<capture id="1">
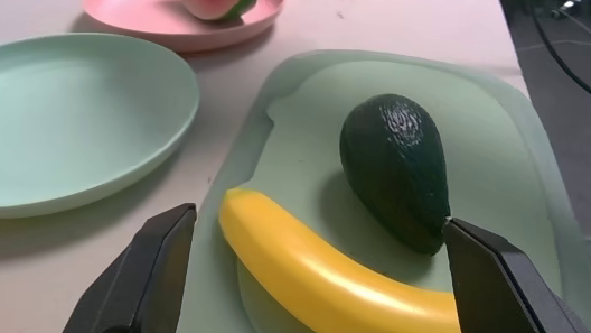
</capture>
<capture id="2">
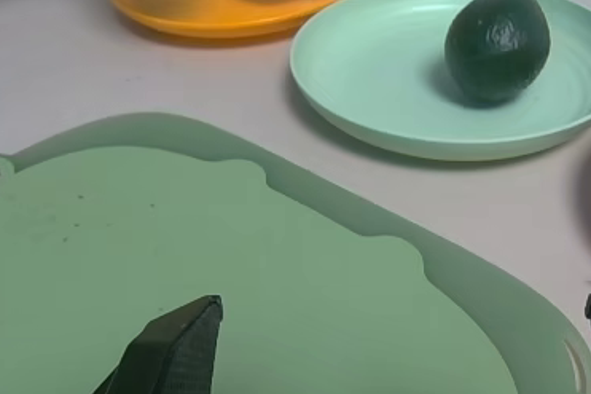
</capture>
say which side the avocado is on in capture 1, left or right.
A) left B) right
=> B) right
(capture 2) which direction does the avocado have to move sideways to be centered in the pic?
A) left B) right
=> A) left
